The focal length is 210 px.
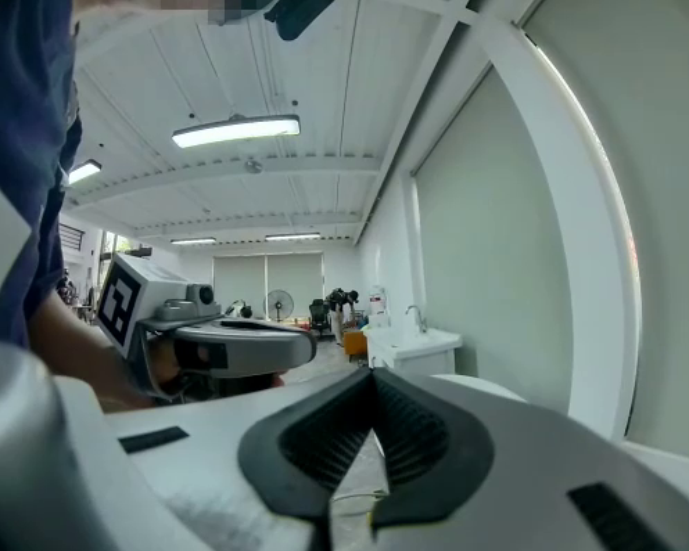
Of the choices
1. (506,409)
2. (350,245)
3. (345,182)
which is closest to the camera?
(506,409)

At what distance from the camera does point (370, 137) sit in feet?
6.604

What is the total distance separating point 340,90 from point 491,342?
88.90 inches

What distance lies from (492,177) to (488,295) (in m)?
0.746

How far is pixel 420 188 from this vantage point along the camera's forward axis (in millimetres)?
2028

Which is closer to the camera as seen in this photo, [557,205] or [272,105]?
[557,205]

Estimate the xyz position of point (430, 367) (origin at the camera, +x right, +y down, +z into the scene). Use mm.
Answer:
(547, 617, 1250)

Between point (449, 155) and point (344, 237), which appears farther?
point (344, 237)

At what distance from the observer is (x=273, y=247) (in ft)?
15.754

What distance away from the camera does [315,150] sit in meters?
2.217

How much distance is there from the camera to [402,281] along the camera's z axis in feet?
7.680

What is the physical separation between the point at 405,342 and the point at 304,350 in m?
1.451

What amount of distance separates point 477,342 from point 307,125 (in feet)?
8.014

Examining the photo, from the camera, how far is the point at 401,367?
1.236 metres

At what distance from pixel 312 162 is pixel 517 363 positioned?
2713mm

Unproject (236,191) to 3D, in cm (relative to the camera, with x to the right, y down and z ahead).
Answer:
(-172.1, -127.4, 302.3)

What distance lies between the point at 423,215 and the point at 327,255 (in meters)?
2.958

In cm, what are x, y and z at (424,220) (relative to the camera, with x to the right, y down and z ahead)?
(81.4, -55.9, 198.3)

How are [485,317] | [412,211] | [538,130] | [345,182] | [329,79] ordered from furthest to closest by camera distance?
[345,182] > [412,211] > [329,79] > [485,317] > [538,130]

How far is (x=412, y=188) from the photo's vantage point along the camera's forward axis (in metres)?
2.129

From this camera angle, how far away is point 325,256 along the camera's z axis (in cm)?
470.6

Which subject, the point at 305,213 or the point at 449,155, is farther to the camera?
the point at 305,213

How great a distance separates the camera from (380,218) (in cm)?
318.4
